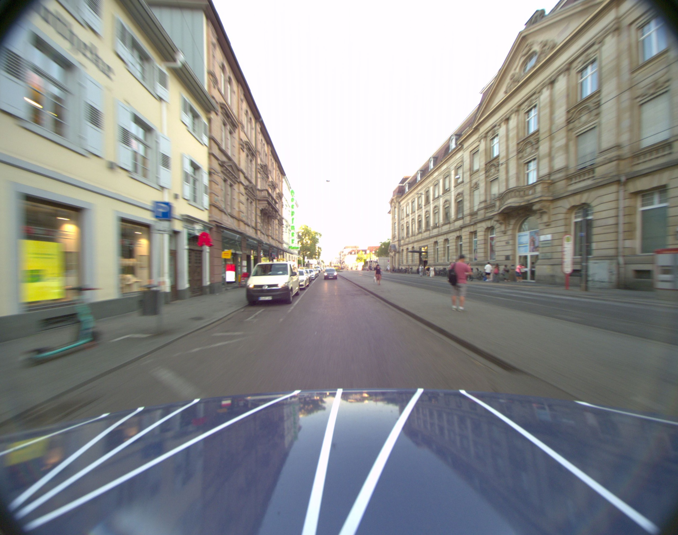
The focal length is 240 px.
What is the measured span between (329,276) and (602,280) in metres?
23.3

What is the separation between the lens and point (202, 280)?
12.8 meters

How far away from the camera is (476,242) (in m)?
27.8

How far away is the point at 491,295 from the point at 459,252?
22.0 m

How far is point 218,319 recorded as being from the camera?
26.7ft

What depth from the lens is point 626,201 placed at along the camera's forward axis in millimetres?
13491

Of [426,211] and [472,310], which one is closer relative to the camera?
[472,310]

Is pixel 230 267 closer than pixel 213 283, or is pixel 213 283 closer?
pixel 213 283

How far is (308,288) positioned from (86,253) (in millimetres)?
12852

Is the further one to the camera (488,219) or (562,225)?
(488,219)

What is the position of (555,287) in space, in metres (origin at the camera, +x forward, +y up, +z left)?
(16.17, -1.17, -14.61)

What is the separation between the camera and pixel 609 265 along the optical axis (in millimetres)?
13441

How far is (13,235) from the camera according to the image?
195 inches

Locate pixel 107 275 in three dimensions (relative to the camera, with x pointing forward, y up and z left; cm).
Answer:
(711, -16, 694)

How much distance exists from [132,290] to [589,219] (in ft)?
82.3

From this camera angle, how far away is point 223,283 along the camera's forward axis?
14690 millimetres

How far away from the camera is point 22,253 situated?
17.8ft

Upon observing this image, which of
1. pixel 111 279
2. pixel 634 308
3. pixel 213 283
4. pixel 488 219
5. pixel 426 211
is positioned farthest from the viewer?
pixel 426 211

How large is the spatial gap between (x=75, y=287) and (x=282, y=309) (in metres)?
5.97

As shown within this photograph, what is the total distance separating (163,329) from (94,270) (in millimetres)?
2553

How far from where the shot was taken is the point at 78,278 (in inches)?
251

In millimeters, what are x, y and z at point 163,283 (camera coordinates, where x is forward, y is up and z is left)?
(9481, -524, 7044)

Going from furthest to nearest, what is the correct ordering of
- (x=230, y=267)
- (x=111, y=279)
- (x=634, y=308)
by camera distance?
(x=230, y=267), (x=634, y=308), (x=111, y=279)
